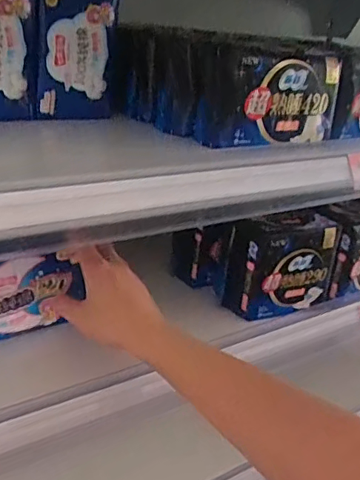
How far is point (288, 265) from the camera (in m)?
0.594
